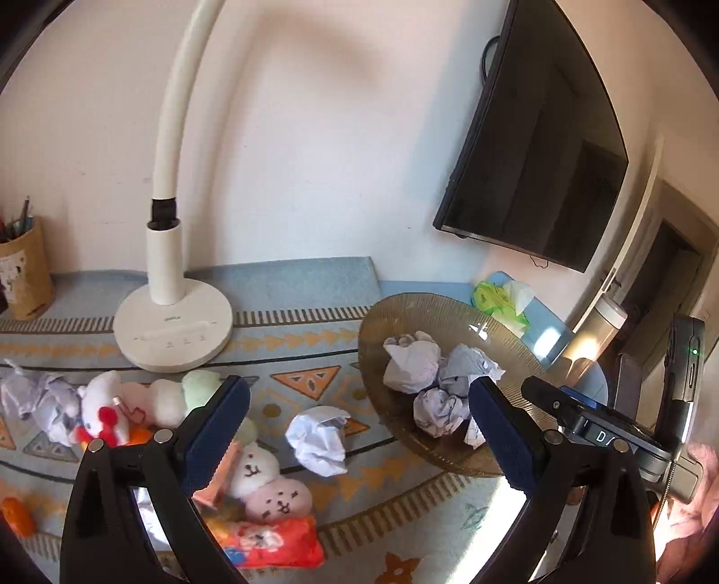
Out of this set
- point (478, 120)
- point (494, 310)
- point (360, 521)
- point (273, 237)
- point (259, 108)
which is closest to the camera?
point (360, 521)

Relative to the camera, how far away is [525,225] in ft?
1.52

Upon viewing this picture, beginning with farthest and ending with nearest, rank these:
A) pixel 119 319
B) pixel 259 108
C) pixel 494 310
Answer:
1. pixel 494 310
2. pixel 259 108
3. pixel 119 319

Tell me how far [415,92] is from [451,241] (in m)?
0.32

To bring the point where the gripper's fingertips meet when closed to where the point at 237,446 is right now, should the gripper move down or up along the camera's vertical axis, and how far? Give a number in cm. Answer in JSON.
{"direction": "down", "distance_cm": 7.1}

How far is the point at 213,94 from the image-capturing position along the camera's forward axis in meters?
0.23

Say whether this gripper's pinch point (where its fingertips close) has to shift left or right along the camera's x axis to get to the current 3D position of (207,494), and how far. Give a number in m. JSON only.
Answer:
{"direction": "left", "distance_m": 0.098}

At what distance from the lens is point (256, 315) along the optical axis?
35.2cm

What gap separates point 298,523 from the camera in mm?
134

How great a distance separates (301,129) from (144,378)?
35.1cm

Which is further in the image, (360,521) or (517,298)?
(517,298)

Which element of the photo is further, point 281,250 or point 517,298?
point 517,298

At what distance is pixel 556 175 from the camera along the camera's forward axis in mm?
422

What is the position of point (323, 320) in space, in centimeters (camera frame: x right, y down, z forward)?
(-4.6, 2.9, 38.7)

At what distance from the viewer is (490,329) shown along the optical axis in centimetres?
38.0

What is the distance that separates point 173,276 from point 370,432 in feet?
0.93

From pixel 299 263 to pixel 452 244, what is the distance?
33.3cm

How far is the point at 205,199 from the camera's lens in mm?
310

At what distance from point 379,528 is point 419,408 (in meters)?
0.14

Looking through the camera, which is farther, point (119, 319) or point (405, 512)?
point (119, 319)

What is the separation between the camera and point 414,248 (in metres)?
0.53

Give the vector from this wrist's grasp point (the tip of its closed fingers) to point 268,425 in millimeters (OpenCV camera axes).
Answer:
(-83, 84, 104)

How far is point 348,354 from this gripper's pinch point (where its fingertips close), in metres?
0.22

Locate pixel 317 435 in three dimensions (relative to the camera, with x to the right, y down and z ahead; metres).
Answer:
(-0.032, 0.111, 0.204)

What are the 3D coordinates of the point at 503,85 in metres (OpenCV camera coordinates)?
(0.209, -0.306, 0.261)

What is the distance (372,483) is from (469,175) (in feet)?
1.29

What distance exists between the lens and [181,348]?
24.7 centimetres
